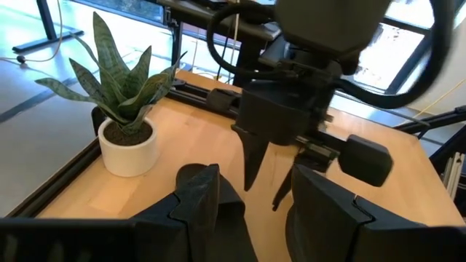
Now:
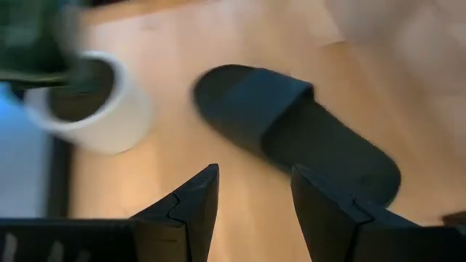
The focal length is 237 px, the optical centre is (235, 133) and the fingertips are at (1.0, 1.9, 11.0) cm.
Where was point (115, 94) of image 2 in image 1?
[141, 143]
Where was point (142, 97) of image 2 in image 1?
[153, 154]
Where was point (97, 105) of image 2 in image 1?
[127, 143]
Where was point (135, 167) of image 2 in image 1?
[118, 188]
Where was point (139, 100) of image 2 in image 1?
[150, 154]
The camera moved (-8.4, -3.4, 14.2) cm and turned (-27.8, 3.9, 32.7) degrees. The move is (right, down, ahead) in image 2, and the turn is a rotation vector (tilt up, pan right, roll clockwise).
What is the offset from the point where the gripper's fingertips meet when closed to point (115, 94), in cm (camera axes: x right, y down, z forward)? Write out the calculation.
Match in image 1: (141, 143)
Lens distortion: small
With the camera's turn undone = (141, 143) rotated by (27.8, -3.9, -32.7) degrees = (106, 87)
Parallax in x = 106 - 115 = -9 px, too small to triangulate
Depth ~ 23.4 cm
Right of the camera = (x - centre x) * depth / focal length = (115 - 235) * 23.4 / 237 = -11.8 cm
Down from the camera = (y - centre y) * depth / focal length = (94 - 133) * 23.4 / 237 = -3.9 cm
From the fingertips = (right, down, depth) - fingertips = (-11.8, -3.9, 23.4) - (1.0, 1.9, 11.0) = (-12.8, -5.8, 12.4) cm
Between the fingers? no
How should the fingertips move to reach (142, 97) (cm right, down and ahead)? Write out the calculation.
Match in image 1: (153, 154)
Lens distortion: small, but there's too little parallax to triangulate reliably
Depth ~ 28.4 cm
Right of the camera = (x - centre x) * depth / focal length = (142 - 235) * 28.4 / 237 = -11.1 cm
Down from the camera = (y - centre y) * depth / focal length = (97 - 133) * 28.4 / 237 = -4.3 cm
From the fingertips = (right, down, depth) - fingertips = (-11.1, -4.3, 28.4) - (1.0, 1.9, 11.0) = (-12.1, -6.2, 17.4) cm
Between the fingers? no
